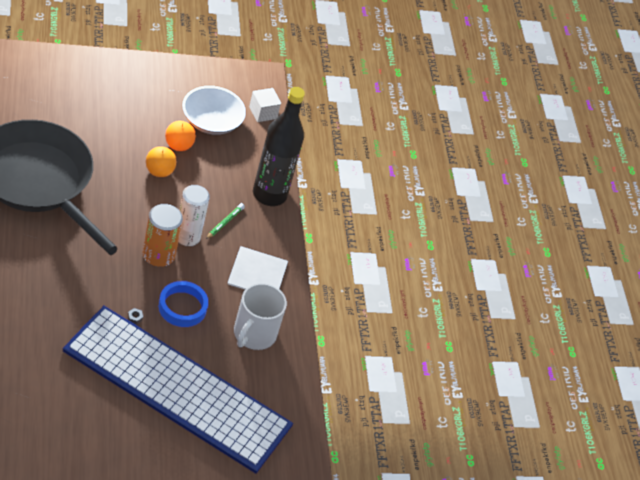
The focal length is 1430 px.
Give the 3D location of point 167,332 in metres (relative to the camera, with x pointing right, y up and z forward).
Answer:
(-0.294, -0.178, 2.758)

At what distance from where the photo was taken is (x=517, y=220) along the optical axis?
4.357 metres

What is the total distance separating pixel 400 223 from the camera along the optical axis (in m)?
4.249

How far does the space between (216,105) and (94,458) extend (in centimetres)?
94.2

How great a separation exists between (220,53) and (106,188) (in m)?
1.679

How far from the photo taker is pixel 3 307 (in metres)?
2.717

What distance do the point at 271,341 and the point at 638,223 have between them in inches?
79.40

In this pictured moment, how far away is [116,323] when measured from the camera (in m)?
2.730

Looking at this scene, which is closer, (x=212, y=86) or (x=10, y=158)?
(x=10, y=158)

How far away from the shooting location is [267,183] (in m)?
2.975

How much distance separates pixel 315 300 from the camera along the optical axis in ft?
13.105

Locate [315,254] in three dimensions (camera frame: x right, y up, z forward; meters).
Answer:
(-0.013, -0.042, 4.103)

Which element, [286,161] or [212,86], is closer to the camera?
[286,161]

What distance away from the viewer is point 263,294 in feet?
9.110

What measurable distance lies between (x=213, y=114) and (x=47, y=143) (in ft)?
1.243

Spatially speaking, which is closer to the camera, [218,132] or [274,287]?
[274,287]

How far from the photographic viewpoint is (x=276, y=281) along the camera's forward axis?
113.72 inches
